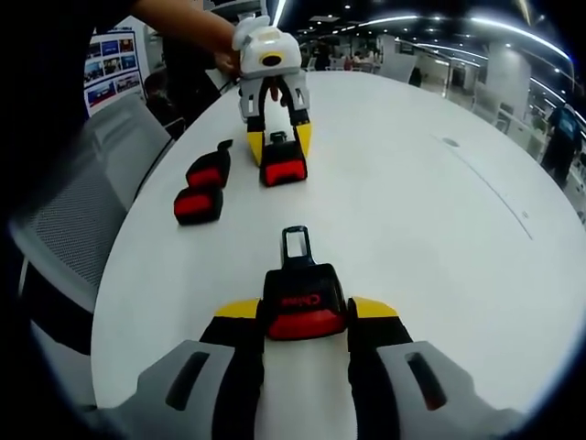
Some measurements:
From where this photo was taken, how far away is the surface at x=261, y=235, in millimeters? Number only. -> 179
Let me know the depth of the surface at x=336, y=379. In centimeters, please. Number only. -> 9.0
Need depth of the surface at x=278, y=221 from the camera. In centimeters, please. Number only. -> 19.0
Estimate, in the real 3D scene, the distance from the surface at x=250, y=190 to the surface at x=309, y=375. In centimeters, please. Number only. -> 20.2
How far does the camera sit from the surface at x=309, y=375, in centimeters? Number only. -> 9.4
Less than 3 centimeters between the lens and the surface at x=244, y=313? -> No
